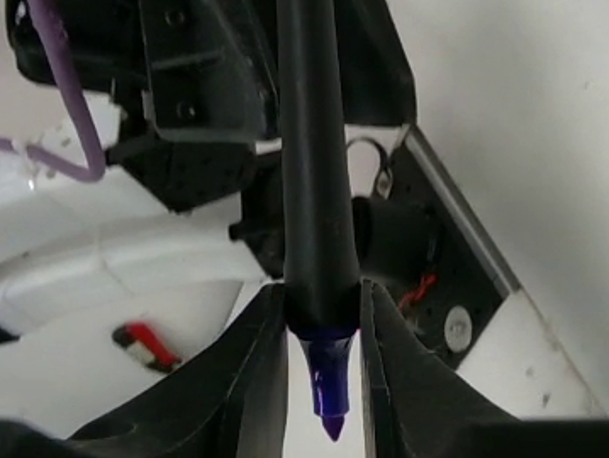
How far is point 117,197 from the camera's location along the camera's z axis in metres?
0.386

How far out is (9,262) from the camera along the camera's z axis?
452 mm

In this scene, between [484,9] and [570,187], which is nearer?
[570,187]

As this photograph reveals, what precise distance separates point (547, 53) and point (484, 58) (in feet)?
0.229

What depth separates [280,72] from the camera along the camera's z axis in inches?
6.01

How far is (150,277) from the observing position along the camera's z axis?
0.458 meters

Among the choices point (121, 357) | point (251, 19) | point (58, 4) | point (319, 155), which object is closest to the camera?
point (319, 155)

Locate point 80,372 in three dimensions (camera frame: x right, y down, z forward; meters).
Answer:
(-0.350, 0.224, 1.082)

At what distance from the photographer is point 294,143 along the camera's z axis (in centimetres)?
14.4

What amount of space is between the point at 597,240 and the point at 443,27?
0.850ft

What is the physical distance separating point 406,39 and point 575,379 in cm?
36.0

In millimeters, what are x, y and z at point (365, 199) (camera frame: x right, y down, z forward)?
(44, -21, 476)

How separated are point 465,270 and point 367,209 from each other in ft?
0.261

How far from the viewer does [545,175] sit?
1.319 feet

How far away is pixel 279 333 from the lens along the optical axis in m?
0.112

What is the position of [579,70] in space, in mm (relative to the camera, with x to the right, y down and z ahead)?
(164, -95, 387)

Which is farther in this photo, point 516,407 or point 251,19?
point 516,407

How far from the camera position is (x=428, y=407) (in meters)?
0.079

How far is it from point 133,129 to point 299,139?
0.232m

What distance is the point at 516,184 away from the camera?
0.427m

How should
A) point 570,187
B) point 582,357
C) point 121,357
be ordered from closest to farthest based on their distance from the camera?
point 582,357 < point 570,187 < point 121,357

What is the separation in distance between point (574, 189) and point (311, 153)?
11.08 inches

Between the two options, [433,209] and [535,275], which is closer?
[535,275]
